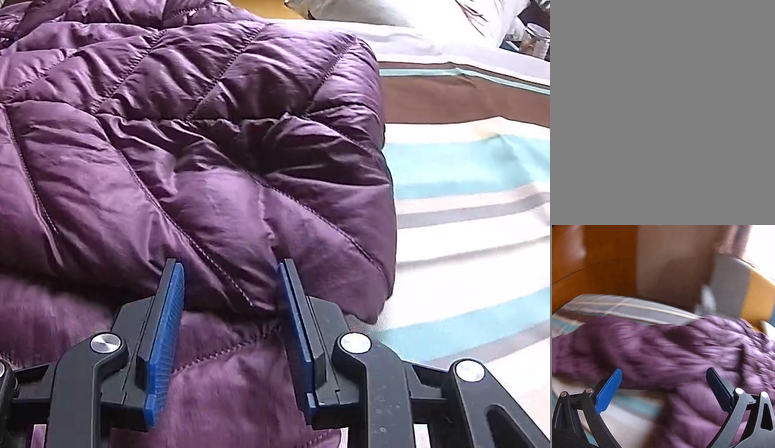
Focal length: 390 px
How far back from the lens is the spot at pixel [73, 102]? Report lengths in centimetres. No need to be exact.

16

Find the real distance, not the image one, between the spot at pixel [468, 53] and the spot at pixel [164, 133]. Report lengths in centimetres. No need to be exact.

29

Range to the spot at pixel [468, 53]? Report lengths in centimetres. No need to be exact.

29

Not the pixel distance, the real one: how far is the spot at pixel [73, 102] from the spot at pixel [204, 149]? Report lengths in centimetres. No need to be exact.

7

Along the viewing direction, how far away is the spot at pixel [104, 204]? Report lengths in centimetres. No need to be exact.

13

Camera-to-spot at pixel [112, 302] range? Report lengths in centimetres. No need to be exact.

13

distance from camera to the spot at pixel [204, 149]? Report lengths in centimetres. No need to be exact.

15

